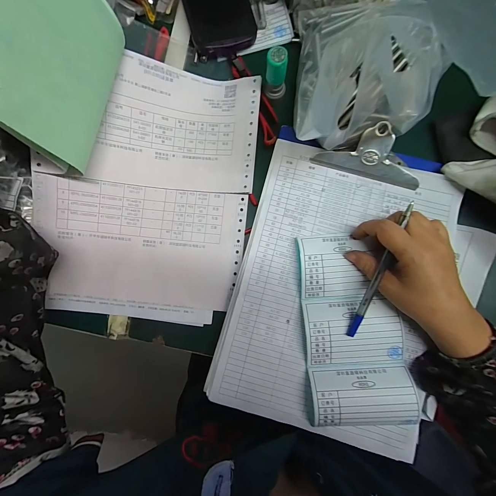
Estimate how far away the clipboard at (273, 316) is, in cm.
25.4
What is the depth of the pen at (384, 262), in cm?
23.4
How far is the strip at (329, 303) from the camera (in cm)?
24.8
